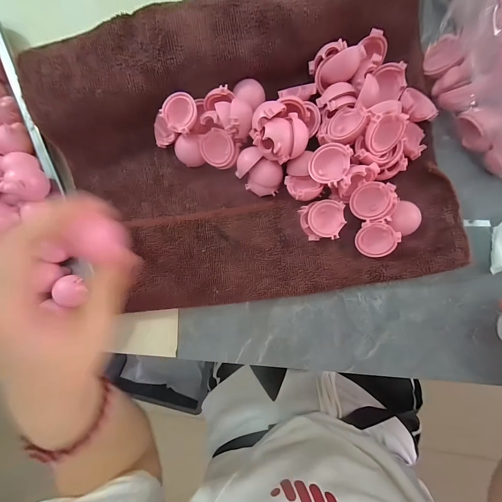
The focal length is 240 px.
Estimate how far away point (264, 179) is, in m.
0.195
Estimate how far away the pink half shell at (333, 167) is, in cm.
18.0
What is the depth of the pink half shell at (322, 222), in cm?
19.8
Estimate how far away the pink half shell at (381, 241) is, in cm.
19.4
